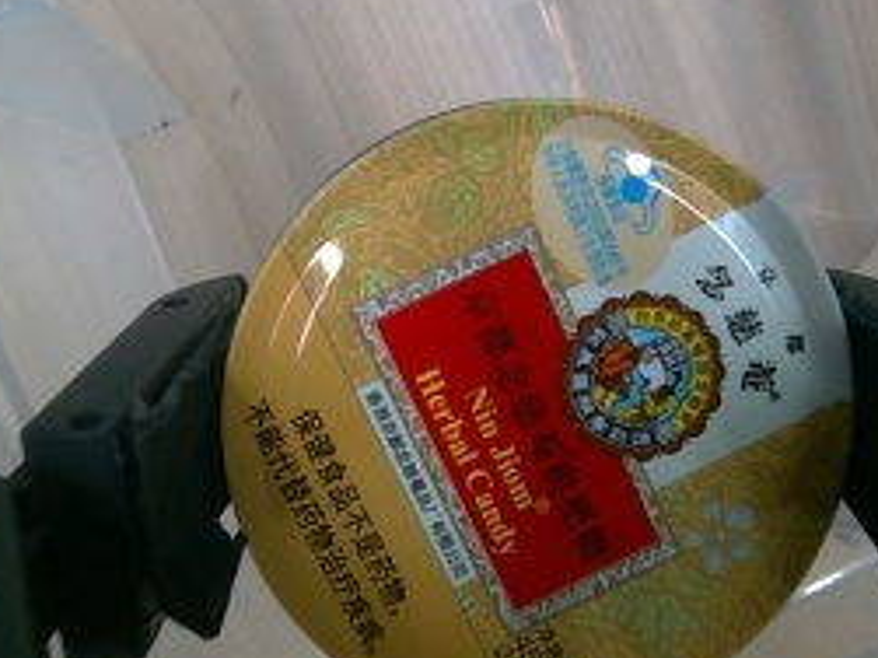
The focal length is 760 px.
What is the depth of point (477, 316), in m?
0.08
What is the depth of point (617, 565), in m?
0.08
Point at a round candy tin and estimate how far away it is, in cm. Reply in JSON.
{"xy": [540, 390], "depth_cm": 7.9}
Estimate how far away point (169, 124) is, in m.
0.16
